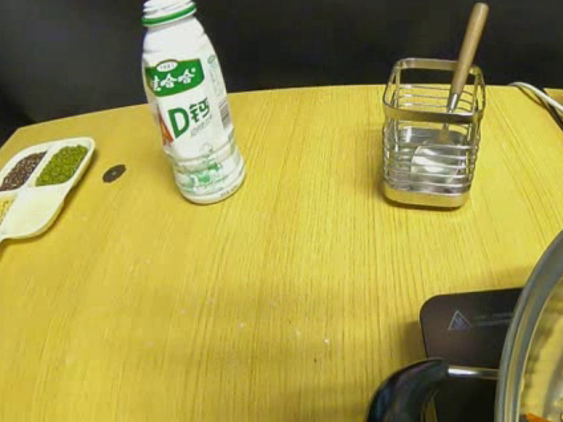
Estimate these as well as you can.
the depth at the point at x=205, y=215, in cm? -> Approximately 39.1cm.
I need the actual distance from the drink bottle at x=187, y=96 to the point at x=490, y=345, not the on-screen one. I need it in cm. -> Approximately 28.7cm.
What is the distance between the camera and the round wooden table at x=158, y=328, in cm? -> Approximately 30.6cm.
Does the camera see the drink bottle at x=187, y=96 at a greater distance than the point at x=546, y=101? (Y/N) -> N.
